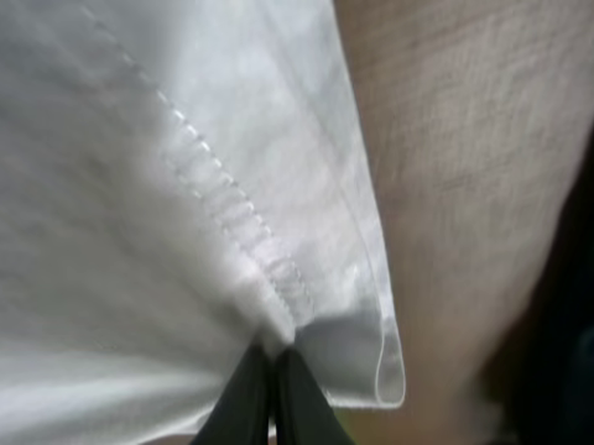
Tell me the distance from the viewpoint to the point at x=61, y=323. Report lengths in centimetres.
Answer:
8.1
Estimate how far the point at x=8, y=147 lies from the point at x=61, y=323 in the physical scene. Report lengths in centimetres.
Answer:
4.2
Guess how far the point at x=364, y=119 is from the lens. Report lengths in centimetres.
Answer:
6.2
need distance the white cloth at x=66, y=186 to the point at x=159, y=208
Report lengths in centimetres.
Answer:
1.5
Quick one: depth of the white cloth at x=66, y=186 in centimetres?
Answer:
6.2
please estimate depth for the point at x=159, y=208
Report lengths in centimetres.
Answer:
6.7
